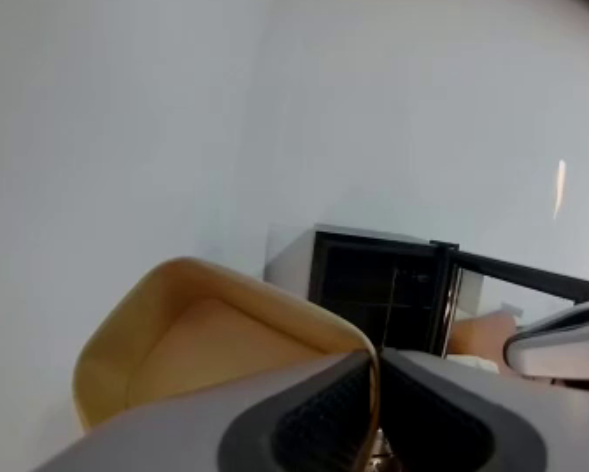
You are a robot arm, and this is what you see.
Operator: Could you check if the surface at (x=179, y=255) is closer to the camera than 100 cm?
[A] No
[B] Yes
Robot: [B] Yes
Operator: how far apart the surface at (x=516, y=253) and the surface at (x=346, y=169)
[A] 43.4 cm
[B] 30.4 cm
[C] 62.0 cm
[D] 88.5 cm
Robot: [D] 88.5 cm
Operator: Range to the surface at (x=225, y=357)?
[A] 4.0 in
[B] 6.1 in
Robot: [B] 6.1 in
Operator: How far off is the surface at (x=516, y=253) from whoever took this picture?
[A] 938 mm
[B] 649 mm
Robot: [A] 938 mm
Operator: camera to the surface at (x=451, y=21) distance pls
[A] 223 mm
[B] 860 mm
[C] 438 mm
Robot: [B] 860 mm
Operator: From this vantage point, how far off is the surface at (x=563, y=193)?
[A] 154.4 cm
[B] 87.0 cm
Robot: [B] 87.0 cm
